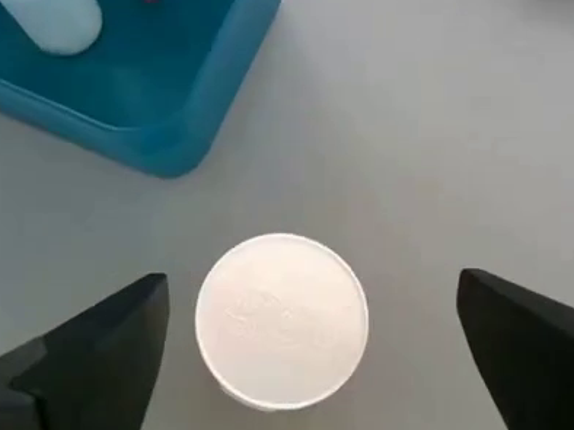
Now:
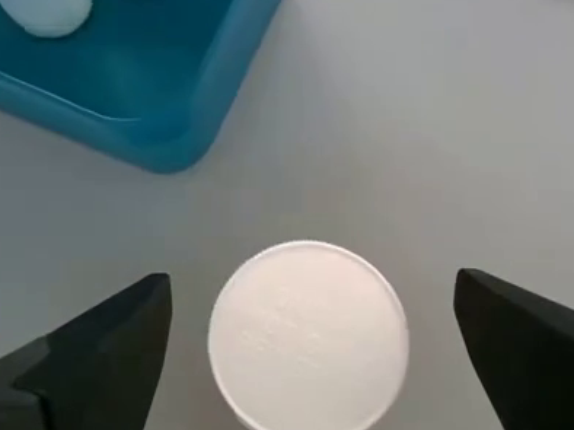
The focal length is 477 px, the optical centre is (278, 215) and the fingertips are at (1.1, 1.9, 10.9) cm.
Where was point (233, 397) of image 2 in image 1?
[217, 367]
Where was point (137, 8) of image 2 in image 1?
[142, 28]
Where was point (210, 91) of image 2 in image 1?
[205, 101]
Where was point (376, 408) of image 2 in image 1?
[339, 380]
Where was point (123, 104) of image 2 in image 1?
[127, 115]
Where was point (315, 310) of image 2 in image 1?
[288, 293]
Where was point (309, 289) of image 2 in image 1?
[283, 275]
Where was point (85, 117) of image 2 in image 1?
[92, 127]
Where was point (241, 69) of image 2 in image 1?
[235, 83]
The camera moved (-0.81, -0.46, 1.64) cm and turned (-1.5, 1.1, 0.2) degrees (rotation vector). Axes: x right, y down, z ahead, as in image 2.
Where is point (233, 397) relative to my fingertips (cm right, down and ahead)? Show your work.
In image 1: (217, 367)
Lens distortion: small
With the camera's turn undone = (217, 367) rotated by (1.5, -1.1, -0.2) degrees = (209, 354)
Shift in y = 354 - 397 = -43 px
Pixels from centre = 354 - 215 = 139 px
Depth = (focal length * move down - pixels from centre * move ahead) / shift = (477 * (-0.46) - 139 * 1.64) / (-43) = (-219.42 - 227.96) / (-43) = -447.38 / (-43) = 10.4 cm
Right of the camera = (x - centre x) * depth / focal length = (233 - 278) * 10.4 / 477 = -1.0 cm
Down from the camera = (y - centre y) * depth / focal length = (397 - 215) * 10.4 / 477 = 4.0 cm
From the fingertips = (right, down, depth) - fingertips = (-1.0, 4.0, 10.4) - (1.1, 1.9, 10.9) = (-2.1, 2.1, -0.5) cm
Would the fingertips close on that exact spot? no
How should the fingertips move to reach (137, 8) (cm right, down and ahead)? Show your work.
In image 1: (142, 28)
Lens distortion: small
With the camera's turn undone = (142, 28) rotated by (1.5, -1.1, -0.2) degrees = (130, 13)
Shift in x = 130 - 137 = -7 px, too small to triangulate
Depth ~ 20.1 cm
Right of the camera = (x - centre x) * depth / focal length = (137 - 278) * 20.1 / 477 = -5.9 cm
Down from the camera = (y - centre y) * depth / focal length = (8 - 215) * 20.1 / 477 = -8.7 cm
From the fingertips = (right, down, depth) - fingertips = (-5.9, -8.7, 20.1) - (1.1, 1.9, 10.9) = (-7.0, -10.6, 9.2) cm
Would the fingertips close on that exact spot? no
